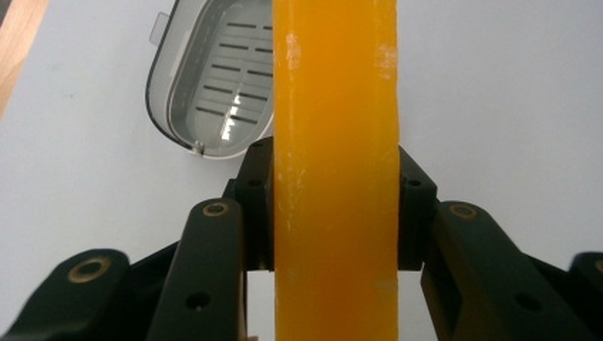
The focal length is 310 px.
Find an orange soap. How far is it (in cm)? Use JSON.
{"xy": [336, 50], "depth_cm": 7.7}
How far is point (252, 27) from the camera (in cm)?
21.5
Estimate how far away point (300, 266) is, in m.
0.078
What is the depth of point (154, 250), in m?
0.235
